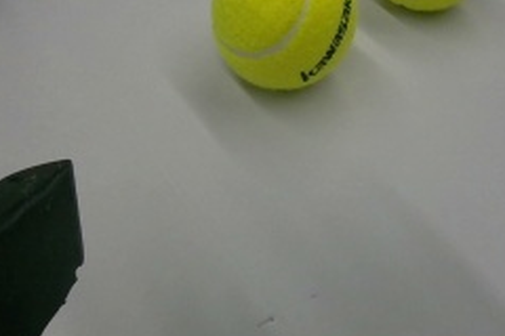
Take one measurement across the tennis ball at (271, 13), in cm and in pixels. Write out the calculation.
True size ~ 6.1 cm
Opposite edges: (213, 13), (356, 13)
Size in pixels = 356 - 213 = 143 px
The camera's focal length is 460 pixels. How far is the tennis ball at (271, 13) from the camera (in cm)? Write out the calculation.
Depth = focal length * true size / size in pixels = 460 * 6.1 / 143 = 19.6 cm
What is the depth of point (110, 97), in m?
0.218
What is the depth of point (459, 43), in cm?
25.6
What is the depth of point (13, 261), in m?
0.065
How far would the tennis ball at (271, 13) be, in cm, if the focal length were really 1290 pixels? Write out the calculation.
Depth = focal length * true size / size in pixels = 1290 * 6.1 / 143 = 55.0 cm
